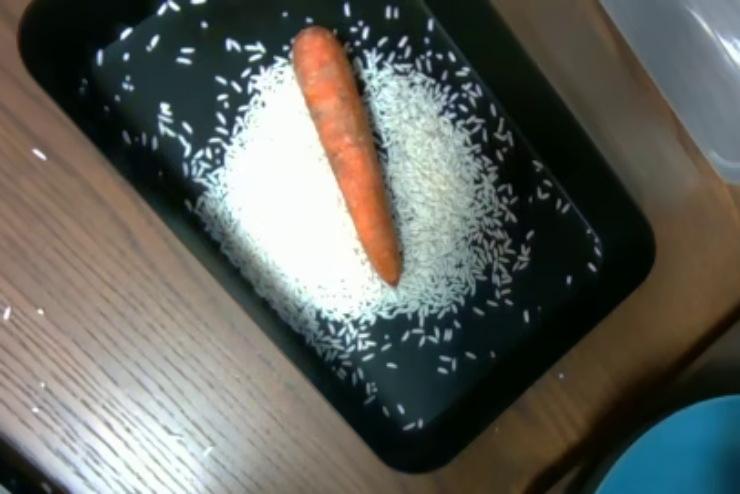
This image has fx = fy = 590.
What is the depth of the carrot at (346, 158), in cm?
28.3
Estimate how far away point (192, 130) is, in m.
0.289
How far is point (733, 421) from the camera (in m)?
0.350
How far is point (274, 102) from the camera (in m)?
0.297
